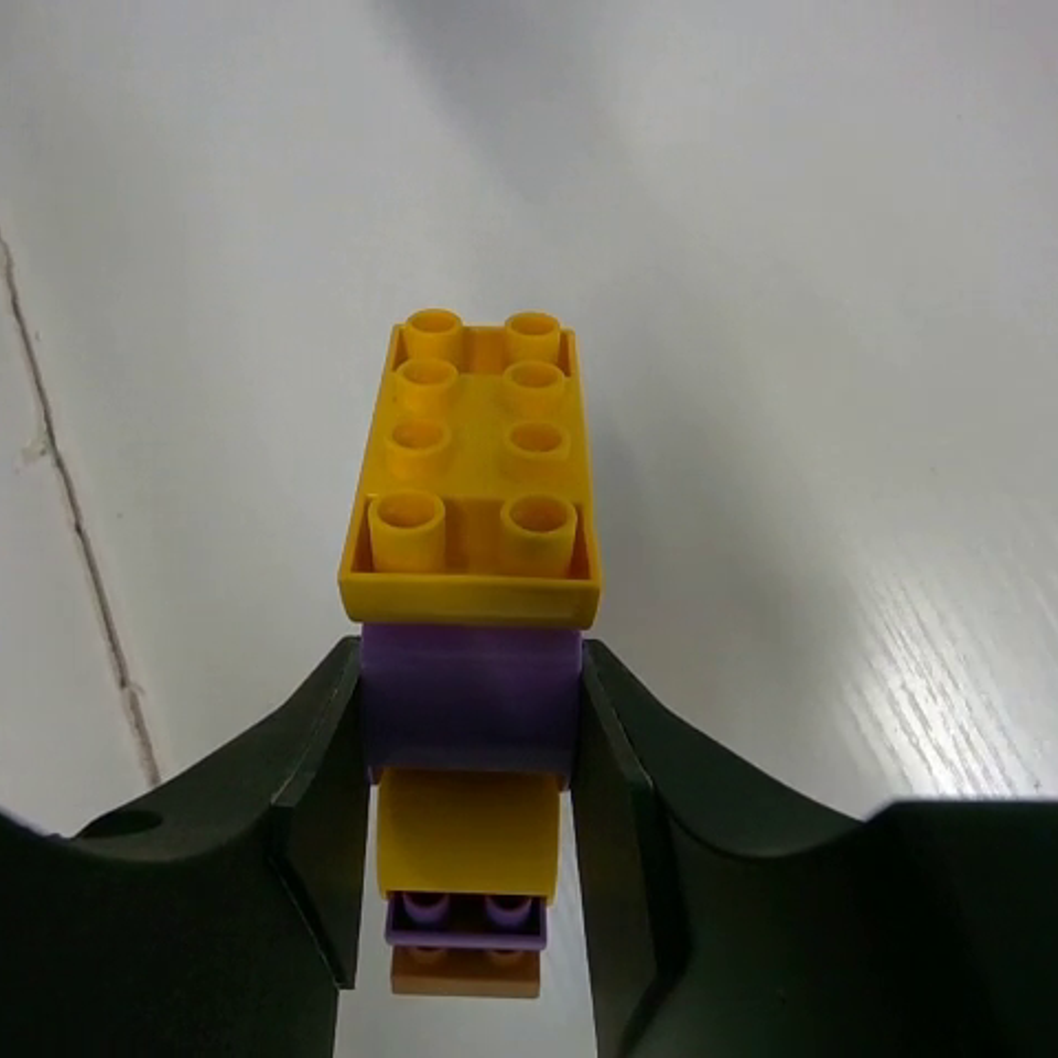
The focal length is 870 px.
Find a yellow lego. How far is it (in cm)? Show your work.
Position in the image: (472, 530)
Opposite edges: (363, 463), (588, 471)
Apparent size = √((588 − 363)² + (471 − 463)²) = 225 px
Physical size ≈ 3.0 cm
Depth = focal length × physical size ÷ apparent size = 870 × 3.0 ÷ 225 = 11.6 cm
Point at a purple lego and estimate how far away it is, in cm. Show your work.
Position in the image: (477, 699)
Opposite edges: (362, 697), (577, 706)
Apparent size = √((577 − 362)² + (706 − 697)²) = 215 px
Physical size ≈ 3.0 cm
Depth = focal length × physical size ÷ apparent size = 870 × 3.0 ÷ 215 = 12.1 cm
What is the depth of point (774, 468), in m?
0.243
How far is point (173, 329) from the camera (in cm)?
32.2
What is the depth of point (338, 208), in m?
0.303
